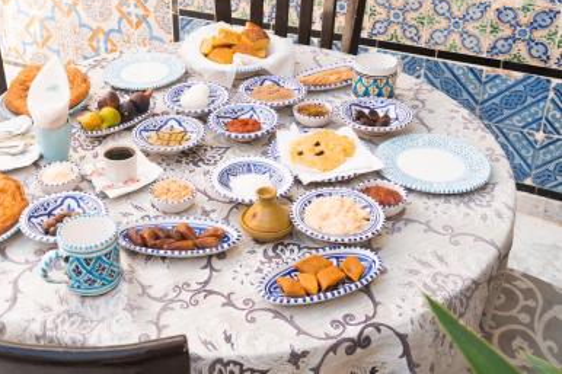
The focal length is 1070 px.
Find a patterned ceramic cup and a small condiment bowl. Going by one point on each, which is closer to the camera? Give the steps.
Patterned ceramic cup: pixel (85, 255), depth ≈ 180.7 cm
Small condiment bowl: pixel (389, 187), depth ≈ 207.3 cm
Depths: 180.7 < 207.3
Answer: patterned ceramic cup
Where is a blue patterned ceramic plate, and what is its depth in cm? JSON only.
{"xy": [173, 221], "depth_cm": 200.0}
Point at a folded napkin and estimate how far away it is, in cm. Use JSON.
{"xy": [229, 72], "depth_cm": 254.8}
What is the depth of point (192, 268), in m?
1.90
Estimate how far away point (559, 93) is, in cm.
320.5
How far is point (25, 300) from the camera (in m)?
1.85
